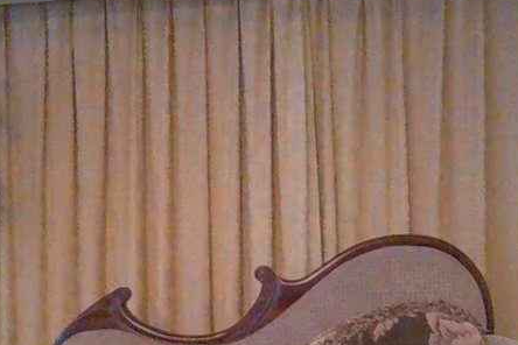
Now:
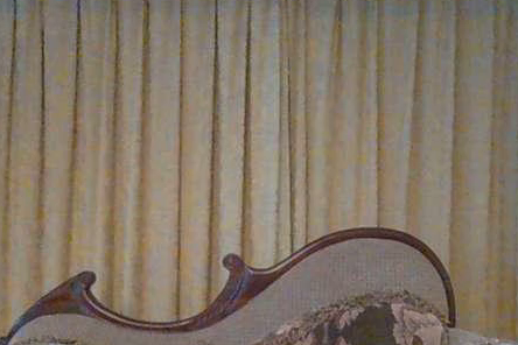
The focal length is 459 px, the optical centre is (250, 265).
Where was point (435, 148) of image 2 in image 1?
[467, 149]
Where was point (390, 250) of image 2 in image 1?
[423, 257]
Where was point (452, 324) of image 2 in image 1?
[490, 333]
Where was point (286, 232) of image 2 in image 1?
[317, 242]
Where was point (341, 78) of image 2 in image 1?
[366, 83]
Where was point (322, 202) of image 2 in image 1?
[352, 208]
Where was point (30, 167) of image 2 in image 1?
[65, 186]
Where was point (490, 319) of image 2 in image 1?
out of view
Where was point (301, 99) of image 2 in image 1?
[327, 107]
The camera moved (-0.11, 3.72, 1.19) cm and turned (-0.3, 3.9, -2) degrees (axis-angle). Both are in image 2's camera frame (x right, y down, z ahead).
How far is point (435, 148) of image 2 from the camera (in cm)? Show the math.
In image 1: (467, 149)
Lens distortion: small
Without the rotation = (467, 149) rotated by (0.3, -3.9, 2) degrees = (434, 157)
Shift in y = 157 - 148 = 9 px, too small to triangulate
Depth by eye ~ 219.5 cm
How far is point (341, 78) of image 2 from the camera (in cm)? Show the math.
In image 1: (366, 83)
Lens distortion: small
Without the rotation = (366, 83) rotated by (0.3, -3.9, 2) degrees = (340, 87)
Shift in y = 87 - 78 = 9 px, too small to triangulate
Depth by eye ~ 222.3 cm
